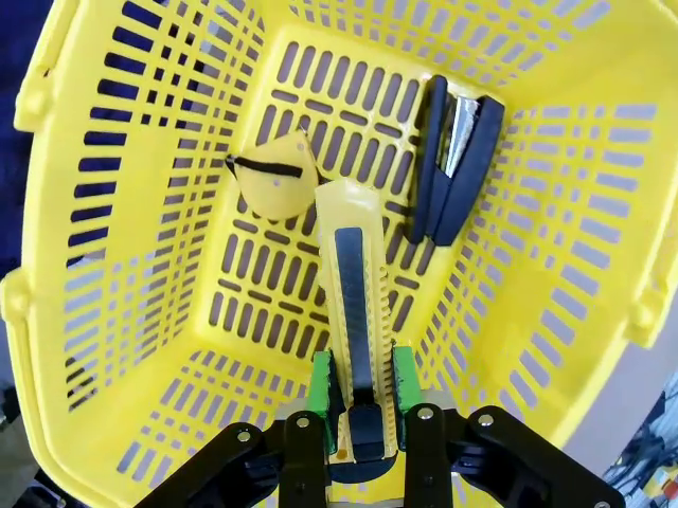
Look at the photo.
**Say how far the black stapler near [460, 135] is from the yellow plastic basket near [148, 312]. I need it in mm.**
The distance is about 251mm.

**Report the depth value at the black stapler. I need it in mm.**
It's roughly 252mm from the lens.

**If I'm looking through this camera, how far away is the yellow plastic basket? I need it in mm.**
Its depth is about 244mm.

